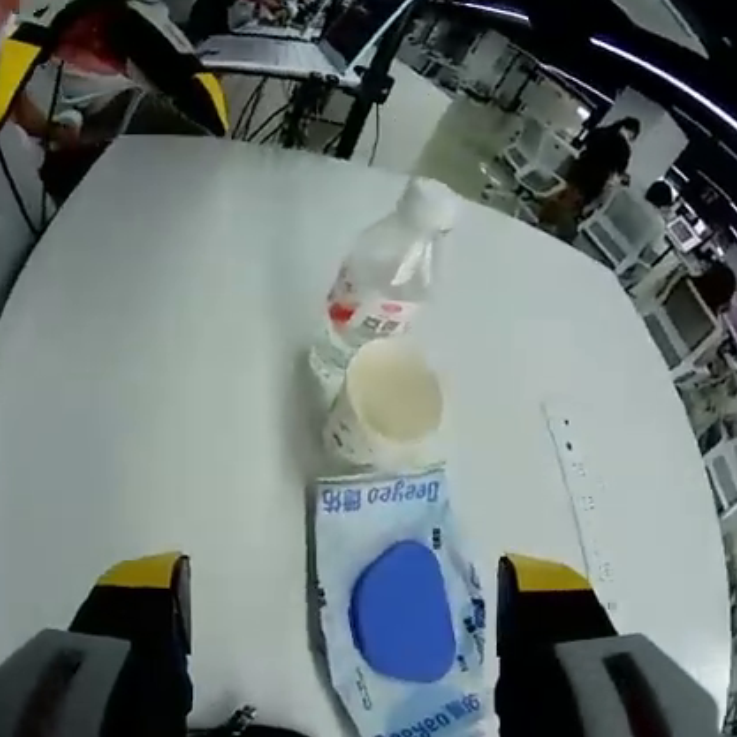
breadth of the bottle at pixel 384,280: 54mm
